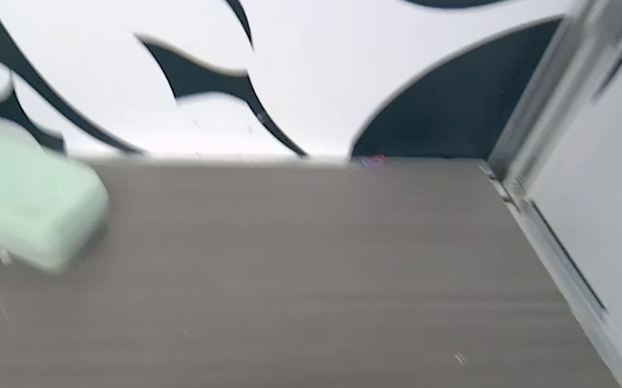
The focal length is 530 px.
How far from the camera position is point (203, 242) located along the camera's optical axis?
0.383m

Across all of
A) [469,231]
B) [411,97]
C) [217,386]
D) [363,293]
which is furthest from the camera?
[411,97]

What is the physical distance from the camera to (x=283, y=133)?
49.1cm

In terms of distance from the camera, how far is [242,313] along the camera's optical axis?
34.0 cm

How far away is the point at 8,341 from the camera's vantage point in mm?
284

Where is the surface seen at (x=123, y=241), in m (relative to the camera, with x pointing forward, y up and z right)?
(0.368, -0.032, -0.138)

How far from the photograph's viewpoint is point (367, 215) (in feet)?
1.462

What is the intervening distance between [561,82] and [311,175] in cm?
21.7

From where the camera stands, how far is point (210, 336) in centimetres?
32.1

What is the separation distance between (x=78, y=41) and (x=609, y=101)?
0.420m

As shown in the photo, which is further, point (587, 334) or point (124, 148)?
point (124, 148)

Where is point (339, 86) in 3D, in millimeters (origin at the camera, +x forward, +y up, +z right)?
(479, 82, 18)

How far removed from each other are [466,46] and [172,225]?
0.909ft

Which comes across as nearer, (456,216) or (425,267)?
(425,267)

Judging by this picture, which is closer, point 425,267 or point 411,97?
point 425,267

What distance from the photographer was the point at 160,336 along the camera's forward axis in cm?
31.2

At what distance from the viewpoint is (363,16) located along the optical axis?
0.447m

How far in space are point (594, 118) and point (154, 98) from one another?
1.183ft

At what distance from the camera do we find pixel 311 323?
0.347 metres

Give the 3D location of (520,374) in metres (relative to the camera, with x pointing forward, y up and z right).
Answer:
(0.357, -0.108, 0.127)

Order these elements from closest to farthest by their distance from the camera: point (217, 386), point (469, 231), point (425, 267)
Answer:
point (217, 386), point (425, 267), point (469, 231)

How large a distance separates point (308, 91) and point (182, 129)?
0.113 metres

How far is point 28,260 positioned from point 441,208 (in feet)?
1.065
